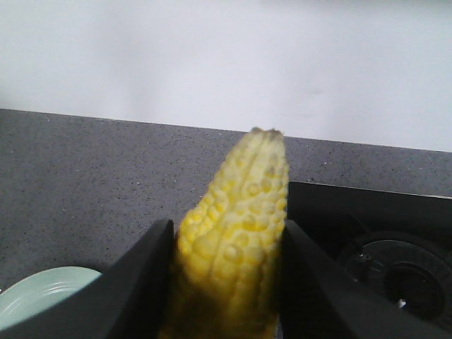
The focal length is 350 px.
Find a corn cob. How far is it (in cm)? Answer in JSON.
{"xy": [224, 268], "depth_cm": 9.6}
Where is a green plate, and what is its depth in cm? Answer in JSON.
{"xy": [44, 289], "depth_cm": 44.3}
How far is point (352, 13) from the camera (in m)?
0.463
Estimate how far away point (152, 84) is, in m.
0.599
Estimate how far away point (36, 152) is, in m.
0.622
